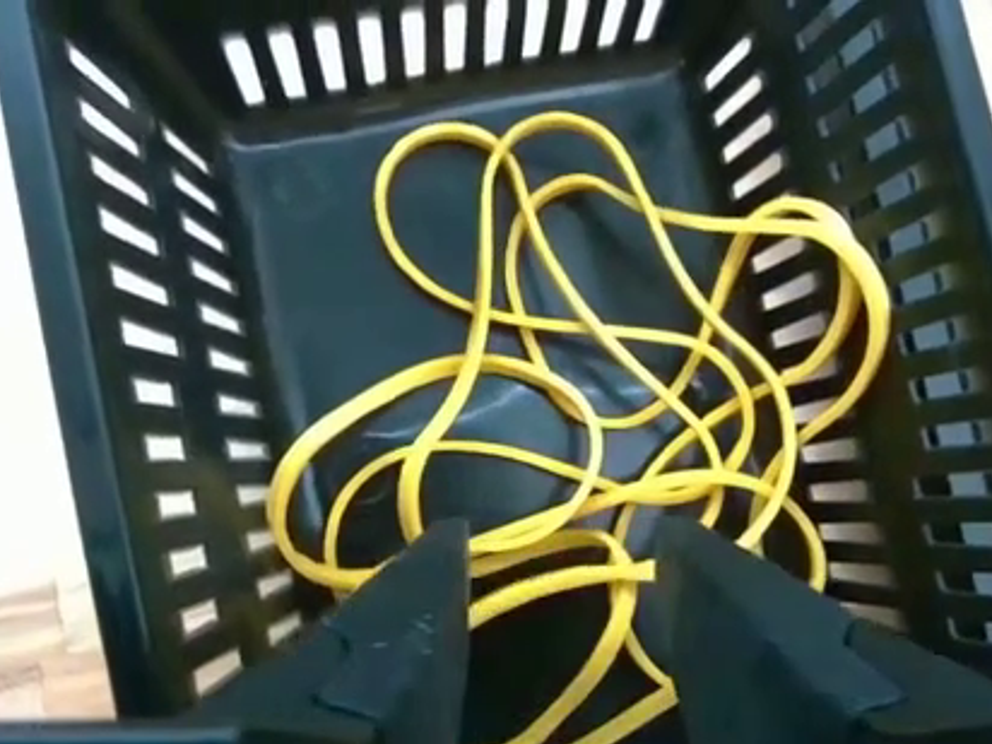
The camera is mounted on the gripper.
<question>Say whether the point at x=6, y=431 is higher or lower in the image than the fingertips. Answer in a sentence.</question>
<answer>In the image, the point at x=6, y=431 appears higher than the fingertips.</answer>
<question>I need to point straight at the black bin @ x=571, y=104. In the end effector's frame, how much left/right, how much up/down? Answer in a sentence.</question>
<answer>Go 0.2cm right and 6.1cm up.</answer>
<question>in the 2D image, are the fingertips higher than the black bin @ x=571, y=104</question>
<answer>No.</answer>
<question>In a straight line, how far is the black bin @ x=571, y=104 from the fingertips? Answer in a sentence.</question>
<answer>That's about 8.6cm.</answer>
